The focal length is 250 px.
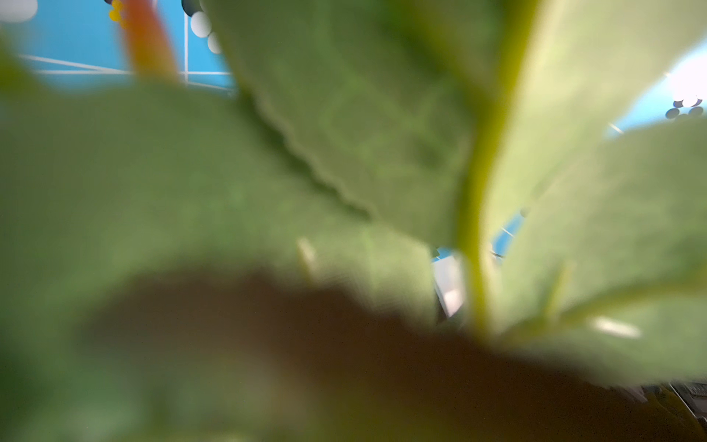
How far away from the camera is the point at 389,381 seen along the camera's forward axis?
6.9 cm

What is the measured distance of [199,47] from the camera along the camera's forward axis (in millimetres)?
502

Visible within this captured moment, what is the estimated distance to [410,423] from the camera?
0.063 m

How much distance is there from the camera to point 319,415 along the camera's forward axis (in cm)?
6.3

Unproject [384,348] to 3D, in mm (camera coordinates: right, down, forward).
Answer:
(6, 39, 73)

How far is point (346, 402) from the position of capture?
65 millimetres

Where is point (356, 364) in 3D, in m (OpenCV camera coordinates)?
(-0.003, 0.041, 0.069)

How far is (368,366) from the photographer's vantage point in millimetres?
74

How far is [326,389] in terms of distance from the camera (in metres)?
0.065

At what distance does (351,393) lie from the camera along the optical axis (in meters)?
0.067

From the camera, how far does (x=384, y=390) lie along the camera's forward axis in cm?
6.7
